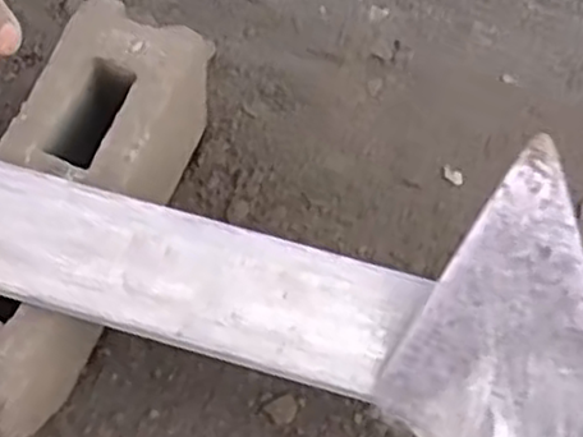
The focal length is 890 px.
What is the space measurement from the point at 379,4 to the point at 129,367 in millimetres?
403

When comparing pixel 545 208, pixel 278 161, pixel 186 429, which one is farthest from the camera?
pixel 278 161

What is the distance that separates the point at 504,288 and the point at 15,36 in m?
0.293

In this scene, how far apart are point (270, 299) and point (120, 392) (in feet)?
0.785

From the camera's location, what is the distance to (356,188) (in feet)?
2.617

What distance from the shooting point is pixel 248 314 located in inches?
21.42

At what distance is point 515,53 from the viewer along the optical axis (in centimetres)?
83.9

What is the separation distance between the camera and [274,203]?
31.11 inches

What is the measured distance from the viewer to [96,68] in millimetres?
615

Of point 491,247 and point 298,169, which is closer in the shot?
point 491,247

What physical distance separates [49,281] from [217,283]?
4.06 inches

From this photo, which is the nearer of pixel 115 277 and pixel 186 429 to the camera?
pixel 115 277

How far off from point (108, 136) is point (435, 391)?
0.883ft

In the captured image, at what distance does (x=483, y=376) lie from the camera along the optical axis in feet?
1.681

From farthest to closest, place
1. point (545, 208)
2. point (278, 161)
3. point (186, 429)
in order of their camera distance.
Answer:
point (278, 161), point (186, 429), point (545, 208)

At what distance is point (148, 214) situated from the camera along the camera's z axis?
21.42 inches

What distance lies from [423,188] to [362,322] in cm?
27.2

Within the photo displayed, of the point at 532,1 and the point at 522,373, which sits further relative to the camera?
the point at 532,1

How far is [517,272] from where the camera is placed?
1.659 feet

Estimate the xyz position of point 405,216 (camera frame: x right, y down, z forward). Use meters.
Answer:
(0.097, -0.002, 0.785)

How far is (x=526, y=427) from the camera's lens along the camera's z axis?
0.505 metres

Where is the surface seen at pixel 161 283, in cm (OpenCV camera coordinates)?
(-7.9, 3.9, 54.0)

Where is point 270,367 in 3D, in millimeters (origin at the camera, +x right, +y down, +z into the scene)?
(-13, 87, 531)
